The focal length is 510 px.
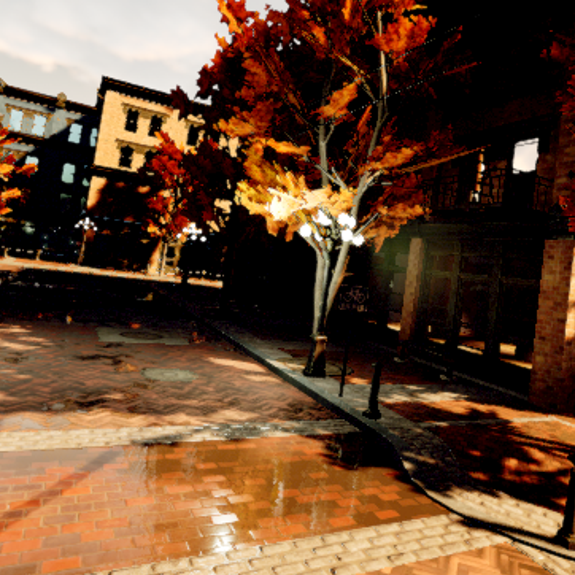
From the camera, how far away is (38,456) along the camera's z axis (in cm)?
616

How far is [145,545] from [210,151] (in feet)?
48.6

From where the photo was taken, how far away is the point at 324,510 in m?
5.32

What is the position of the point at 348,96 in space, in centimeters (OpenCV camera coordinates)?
(131, -402, 1020)

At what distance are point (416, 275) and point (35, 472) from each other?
10.9m

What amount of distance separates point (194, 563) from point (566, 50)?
28.5 feet

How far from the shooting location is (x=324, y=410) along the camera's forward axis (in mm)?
8916

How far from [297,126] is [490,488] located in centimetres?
1566

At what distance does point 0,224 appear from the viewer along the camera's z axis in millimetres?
51249

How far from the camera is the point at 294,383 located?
34.1 ft

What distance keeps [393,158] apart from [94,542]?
283 inches

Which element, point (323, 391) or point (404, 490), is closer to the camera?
point (404, 490)

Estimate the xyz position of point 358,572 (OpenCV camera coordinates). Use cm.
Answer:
(61, 228, 430)

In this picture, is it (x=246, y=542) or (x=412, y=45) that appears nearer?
(x=246, y=542)

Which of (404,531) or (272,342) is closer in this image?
(404,531)

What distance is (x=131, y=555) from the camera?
4412 millimetres

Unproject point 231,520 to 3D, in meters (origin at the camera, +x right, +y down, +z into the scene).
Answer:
(-0.46, 2.10, 5.03)

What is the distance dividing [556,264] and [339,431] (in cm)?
586

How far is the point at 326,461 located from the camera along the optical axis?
6.61 m

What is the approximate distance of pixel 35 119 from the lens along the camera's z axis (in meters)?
51.3

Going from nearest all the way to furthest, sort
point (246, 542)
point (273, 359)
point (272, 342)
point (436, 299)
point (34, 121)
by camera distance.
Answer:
point (246, 542) < point (273, 359) < point (272, 342) < point (436, 299) < point (34, 121)

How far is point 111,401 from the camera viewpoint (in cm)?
842

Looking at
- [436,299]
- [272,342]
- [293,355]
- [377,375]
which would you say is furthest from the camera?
[436,299]
